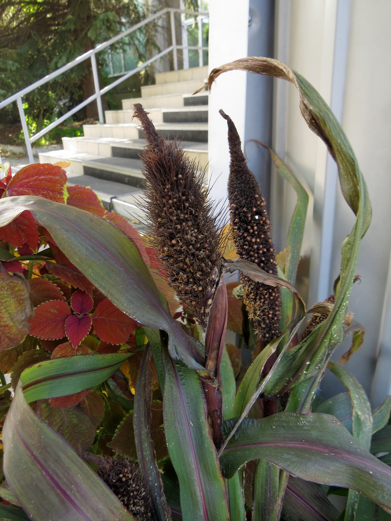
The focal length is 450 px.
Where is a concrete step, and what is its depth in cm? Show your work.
Pixel: (160, 129)
Edges: (71, 137), (206, 131)
Apparent size = √((206 − 71)² + (137 − 131)²) = 135 px
Real size ≈ 136.6 cm
Distance from the camera = focal length × real size / apparent size = 450 × 136.6 / 135 = 455.3 cm
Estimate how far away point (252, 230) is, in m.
0.797
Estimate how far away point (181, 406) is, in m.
0.744
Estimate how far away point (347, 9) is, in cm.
97.0
